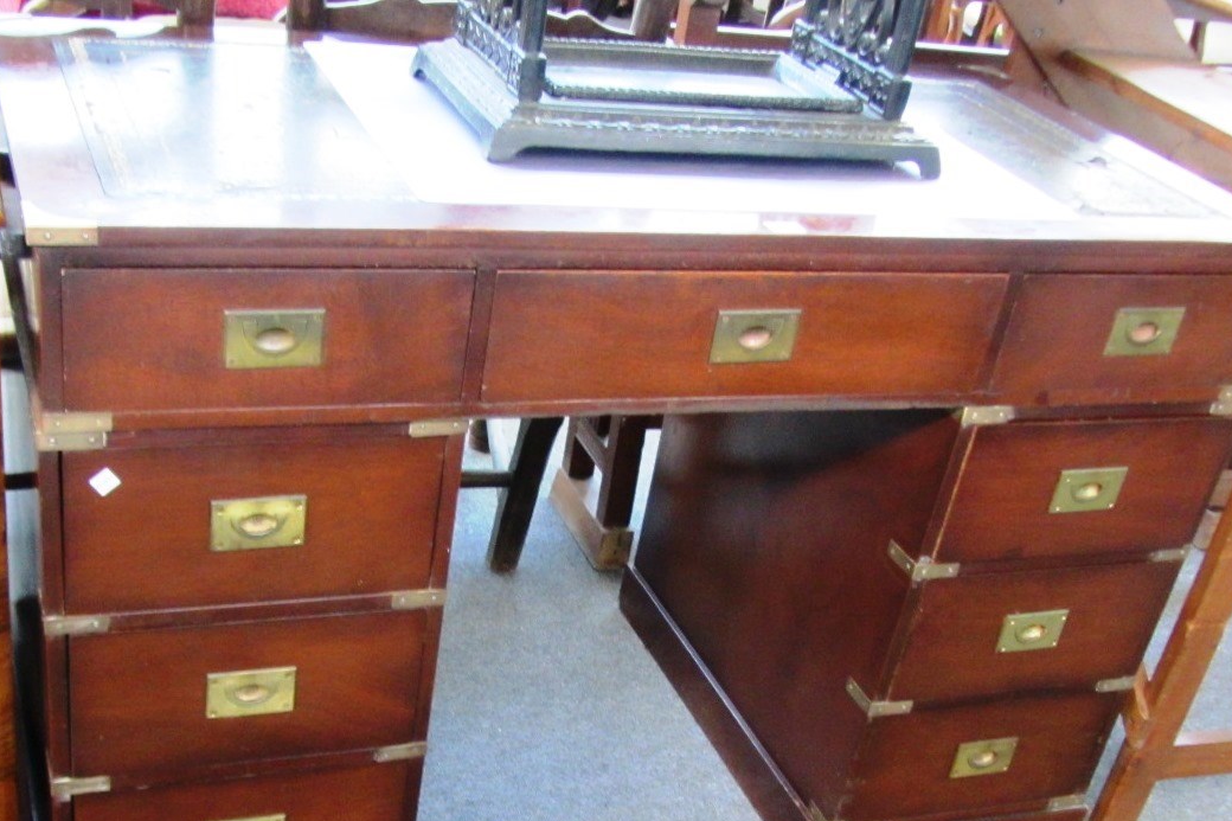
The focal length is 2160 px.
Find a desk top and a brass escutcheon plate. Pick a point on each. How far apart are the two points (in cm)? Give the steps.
Desk top: pixel (441, 187), depth ≈ 202.8 cm
Brass escutcheon plate: pixel (274, 338), depth ≈ 193.2 cm
Gap across the image ≈ 20.5 cm
Depth gap = 202.8 - 193.2 = 9.6 cm
Distance = √(gap across the image² + depth gap²) = √(20.5² + 9.6²) = 22.6 cm
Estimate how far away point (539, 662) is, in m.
2.945
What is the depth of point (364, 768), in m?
2.250
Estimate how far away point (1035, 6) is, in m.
2.794
